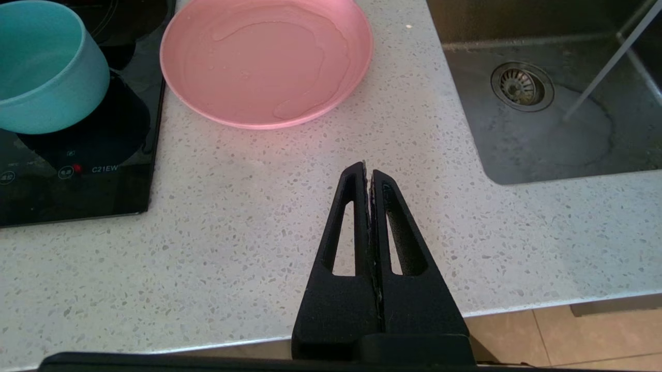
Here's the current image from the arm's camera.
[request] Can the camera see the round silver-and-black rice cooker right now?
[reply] No.
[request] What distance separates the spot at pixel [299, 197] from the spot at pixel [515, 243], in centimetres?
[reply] 18.3
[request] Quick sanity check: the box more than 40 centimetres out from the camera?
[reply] Not in this picture.
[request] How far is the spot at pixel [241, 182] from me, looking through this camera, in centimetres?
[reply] 29.6
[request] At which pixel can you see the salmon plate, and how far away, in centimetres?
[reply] [266, 59], 35.2 centimetres
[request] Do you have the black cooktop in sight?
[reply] Yes.
